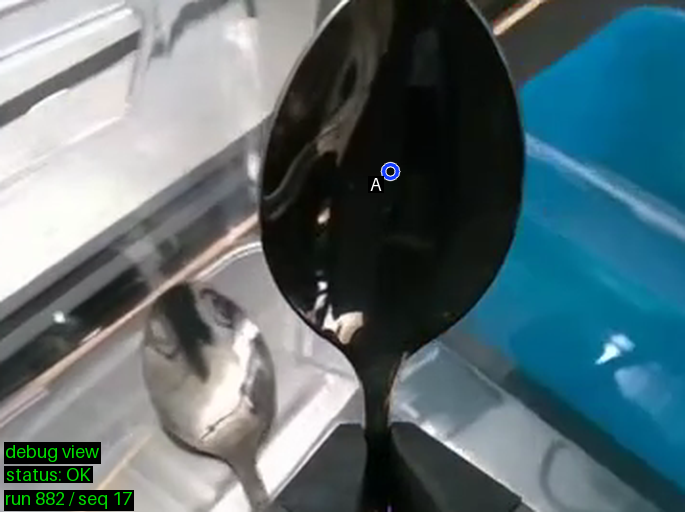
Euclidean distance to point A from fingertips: 0.047 m.
